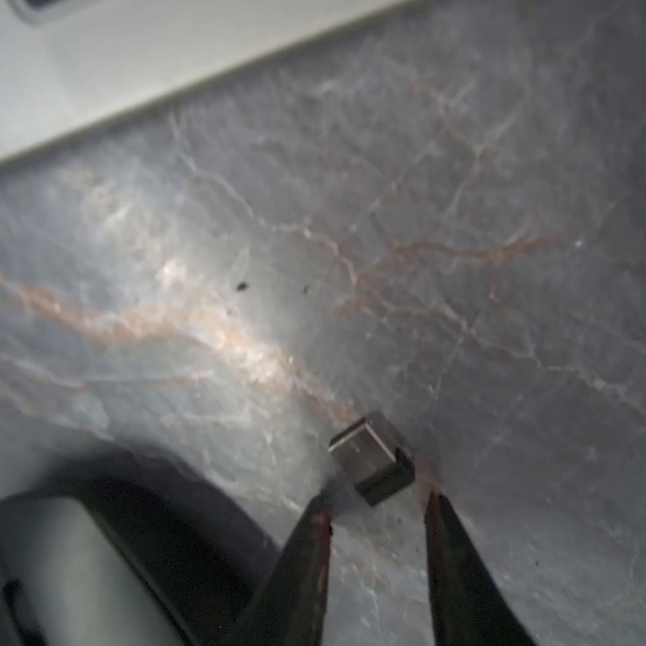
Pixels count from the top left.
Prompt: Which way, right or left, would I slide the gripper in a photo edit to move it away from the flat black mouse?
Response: right

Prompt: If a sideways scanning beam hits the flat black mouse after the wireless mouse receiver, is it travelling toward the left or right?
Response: left

